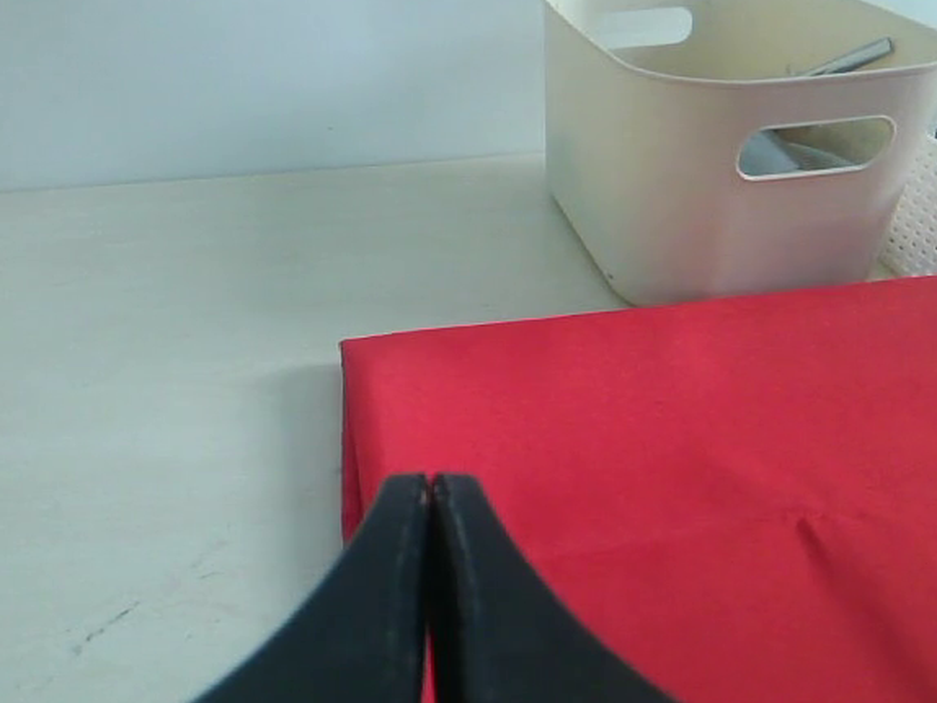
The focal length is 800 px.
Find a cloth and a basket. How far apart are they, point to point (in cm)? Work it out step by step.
Cloth: pixel (719, 475), depth ≈ 35.5 cm
Basket: pixel (653, 118), depth ≈ 40.4 cm
Offset in the image plane ≈ 17.0 cm
Depth offset = 40.4 - 35.5 = 4.9 cm
Straight-line distance = sqrt(offset in the image plane^2 + depth offset^2) = sqrt(17.0^2 + 4.9^2) = 17.7 cm
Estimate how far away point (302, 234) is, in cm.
57.6
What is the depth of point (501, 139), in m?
0.67
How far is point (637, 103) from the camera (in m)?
0.41
